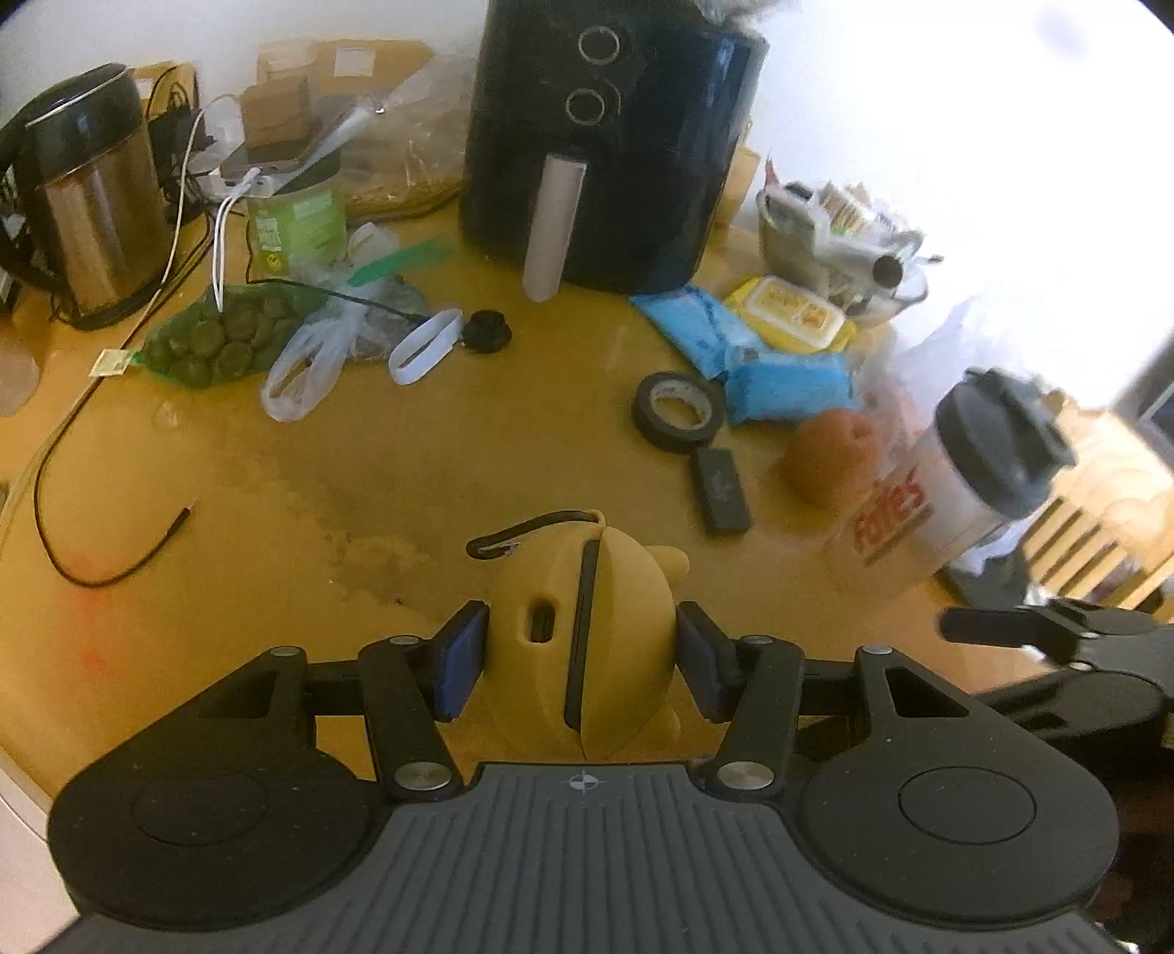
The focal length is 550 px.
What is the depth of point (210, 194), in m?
0.49
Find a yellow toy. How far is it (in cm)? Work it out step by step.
Pixel: (582, 638)
Edges: (486, 645), (674, 626)
Span in pixels = √((674 − 486)² + (645 − 626)²) = 189 px
True span ≈ 4.5 cm
Depth = focal length × true span / span in pixels = 550 × 4.5 / 189 = 13.1 cm
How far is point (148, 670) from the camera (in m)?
0.25
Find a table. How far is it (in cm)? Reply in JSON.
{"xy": [456, 470], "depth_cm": 37.2}
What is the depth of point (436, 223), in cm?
53.7
